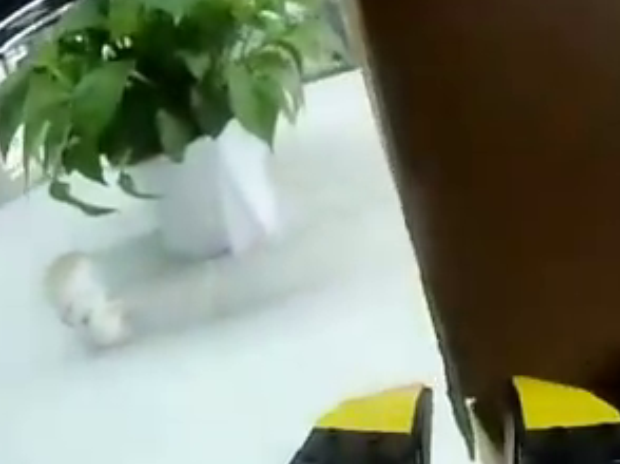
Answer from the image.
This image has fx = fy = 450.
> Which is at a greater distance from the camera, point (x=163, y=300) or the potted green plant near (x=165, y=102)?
Point (x=163, y=300).
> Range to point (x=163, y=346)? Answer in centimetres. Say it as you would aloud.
Thirty-nine centimetres.
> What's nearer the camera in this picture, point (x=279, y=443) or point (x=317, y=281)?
Point (x=279, y=443).
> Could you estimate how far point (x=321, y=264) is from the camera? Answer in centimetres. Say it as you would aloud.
Forty-one centimetres.
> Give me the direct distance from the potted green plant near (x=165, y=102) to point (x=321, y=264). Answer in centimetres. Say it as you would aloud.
Twenty centimetres.
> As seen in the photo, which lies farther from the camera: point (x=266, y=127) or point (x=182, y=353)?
Point (x=182, y=353).
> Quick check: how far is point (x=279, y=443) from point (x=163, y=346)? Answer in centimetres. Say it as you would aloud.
Seventeen centimetres.
